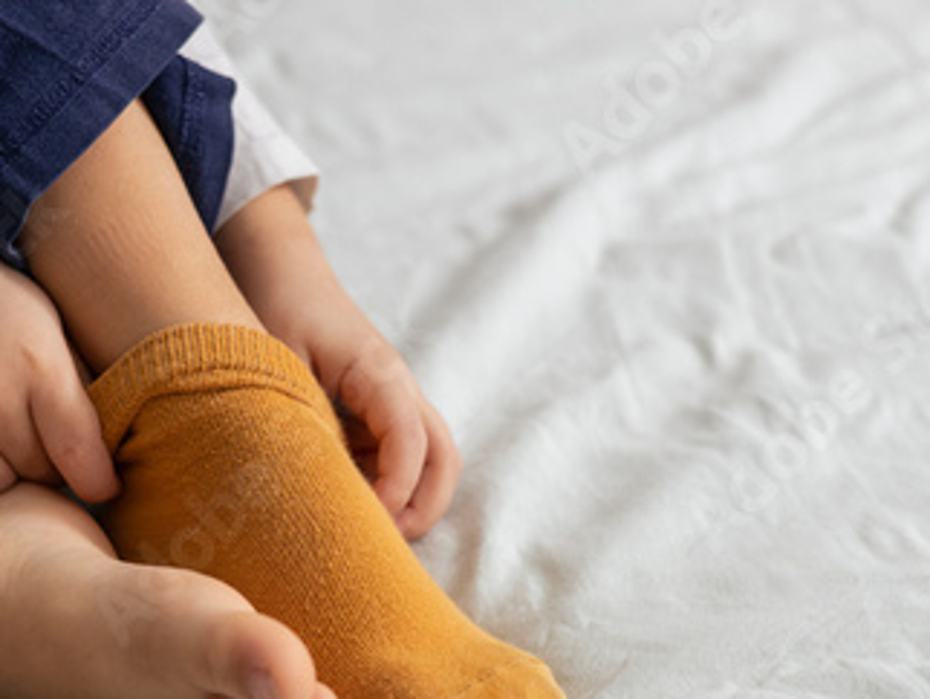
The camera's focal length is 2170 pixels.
Say the depth of the ribbed sock cuff. 0.597 m.
i need the depth for the mustard yellow sock at (304, 544) 0.583 m.
In this photo, does point (717, 567) lie less than 1 m from the point the shot was taken from? Yes or no? Yes.
Say the depth of point (625, 350). 0.720 m.
